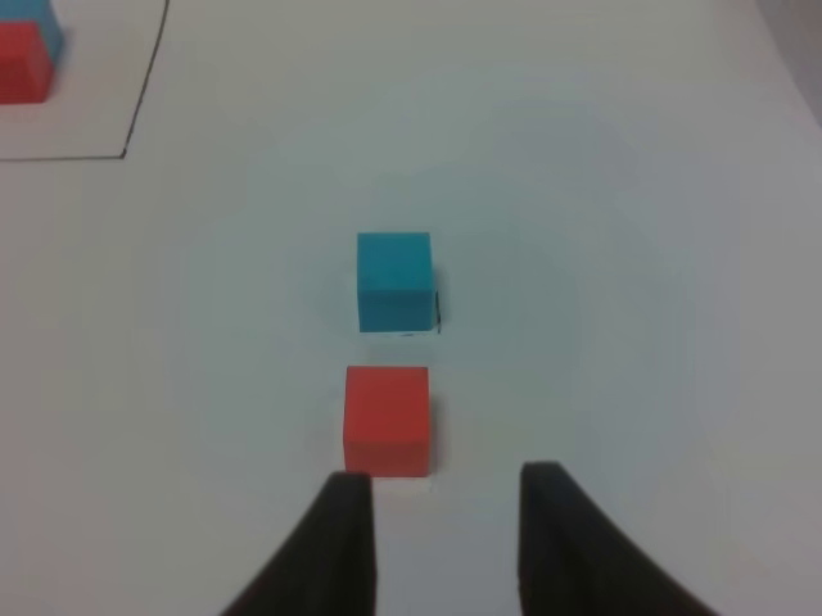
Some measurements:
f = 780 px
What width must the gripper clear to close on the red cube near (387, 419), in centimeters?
4.1

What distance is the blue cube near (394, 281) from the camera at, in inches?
16.3

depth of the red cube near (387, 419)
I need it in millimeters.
364

